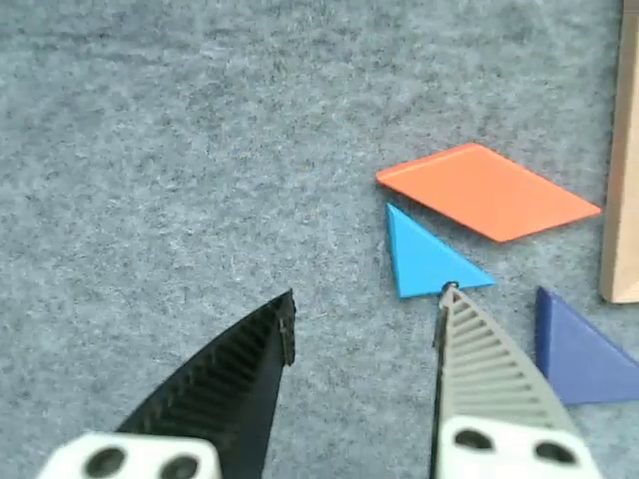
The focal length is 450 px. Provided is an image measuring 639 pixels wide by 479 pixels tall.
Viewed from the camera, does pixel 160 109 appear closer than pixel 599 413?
Yes

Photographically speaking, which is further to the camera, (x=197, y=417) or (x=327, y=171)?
(x=327, y=171)

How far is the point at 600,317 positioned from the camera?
16.9 cm

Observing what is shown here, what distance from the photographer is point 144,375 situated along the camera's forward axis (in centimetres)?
18.7

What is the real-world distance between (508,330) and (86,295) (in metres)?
0.165

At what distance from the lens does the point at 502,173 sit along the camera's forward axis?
14.7 cm

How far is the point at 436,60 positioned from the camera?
0.148 metres

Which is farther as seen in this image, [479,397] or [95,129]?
[95,129]

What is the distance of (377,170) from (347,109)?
0.076ft

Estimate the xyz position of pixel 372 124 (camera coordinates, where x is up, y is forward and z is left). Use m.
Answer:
(0.040, 0.155, -0.019)

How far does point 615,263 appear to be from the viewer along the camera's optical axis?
0.506ft

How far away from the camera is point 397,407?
18.4cm

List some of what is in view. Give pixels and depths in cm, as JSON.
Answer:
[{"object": "grey carpet", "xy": [150, 150], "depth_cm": 16.2}, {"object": "square wooden tray", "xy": [621, 150], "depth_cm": 14.6}]

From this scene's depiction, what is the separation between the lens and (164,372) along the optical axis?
0.186m

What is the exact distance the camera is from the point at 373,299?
172 millimetres

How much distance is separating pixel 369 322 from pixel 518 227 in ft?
0.210

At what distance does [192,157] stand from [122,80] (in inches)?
1.35

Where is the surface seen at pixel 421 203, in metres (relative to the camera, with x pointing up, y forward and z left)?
(0.013, 0.161, -0.037)
